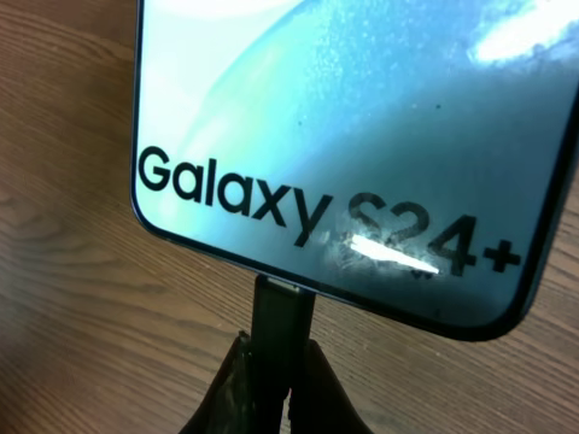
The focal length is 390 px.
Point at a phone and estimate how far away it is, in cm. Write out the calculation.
Position in the image: (358, 132)
Opposite edges: (132, 169), (573, 169)
Size in the image = 573 − 132 = 441 px
Actual size ≈ 7.3 cm
Depth = focal length × actual size / size in the image = 390 × 7.3 / 441 = 6.5 cm
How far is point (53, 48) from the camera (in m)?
0.358
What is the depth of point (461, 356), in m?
0.227
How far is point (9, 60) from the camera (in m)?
0.374
